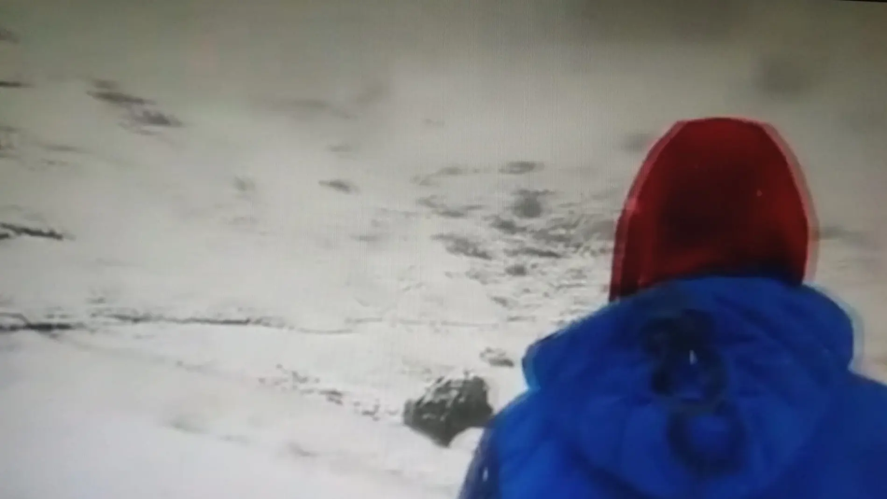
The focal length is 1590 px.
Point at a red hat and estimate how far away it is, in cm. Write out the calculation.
Pixel: (713, 208)
Endpoints: (615, 245), (800, 175)
Size in the image = √((800 - 615)² + (245 - 175)²) = 198 px
Physical size ≈ 22.0 cm
Depth = focal length × physical size / size in the image = 1590 × 22.0 / 198 = 176.7 cm
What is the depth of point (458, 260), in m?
1.895
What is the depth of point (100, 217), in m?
1.900
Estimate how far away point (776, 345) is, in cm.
152.7
